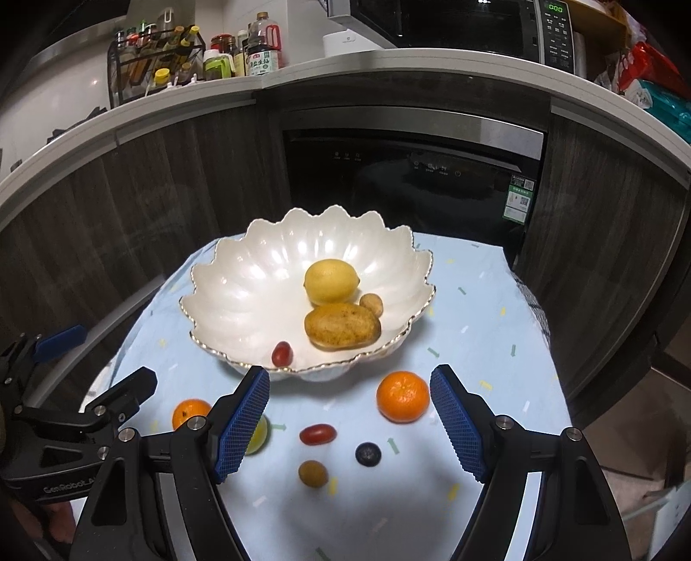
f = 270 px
<question>Point (371, 471) — depth? Report lengths in mm.</question>
<answer>About 180 millimeters</answer>
<question>Is it the blueberry seen at (367, 454) or the white scalloped bowl seen at (242, 284) that's closer to the camera?</question>
<answer>The blueberry</answer>
<question>The small brown fruit seen at (312, 474) is how far from the camera? Report lengths in mm.</question>
<answer>About 166 millimeters</answer>
<question>Distance of the cloth-covered table seen at (475, 337) from the lens? Report lengths in mm.</question>
<answer>About 273 millimeters</answer>
<question>Distance, the small potato seen at (371, 304) to the large potato seen at (343, 325)? Report lengths in mm.</question>
<answer>About 49 millimeters</answer>
<question>What's the depth to the red grape tomato seen at (282, 353)? Report lengths in mm.</question>
<answer>About 248 millimeters</answer>
<question>From the camera, how far is point (216, 386)? Report lengths in mm.</question>
<answer>About 242 millimeters</answer>
